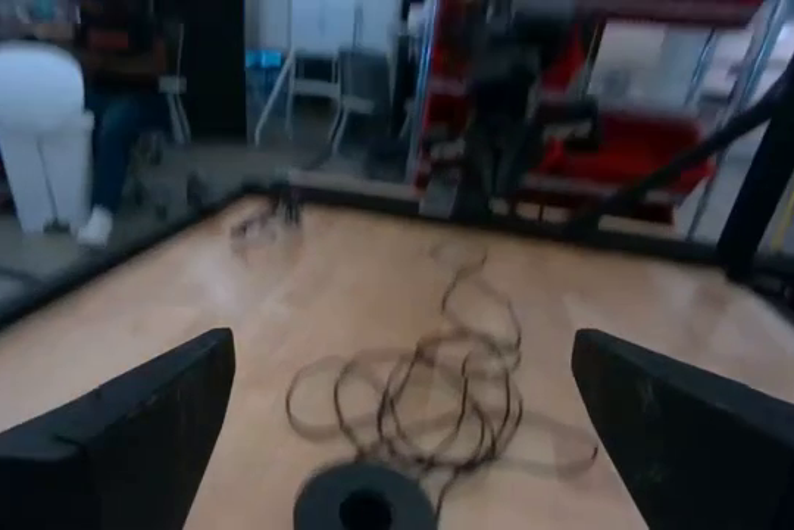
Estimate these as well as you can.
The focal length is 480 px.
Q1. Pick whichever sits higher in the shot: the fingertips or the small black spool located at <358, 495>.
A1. The fingertips.

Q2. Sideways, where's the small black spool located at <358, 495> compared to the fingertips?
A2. Left: 1.5 cm.

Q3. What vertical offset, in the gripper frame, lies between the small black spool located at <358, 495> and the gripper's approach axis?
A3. Down: 12.9 cm.

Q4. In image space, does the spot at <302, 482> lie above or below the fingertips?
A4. Below.

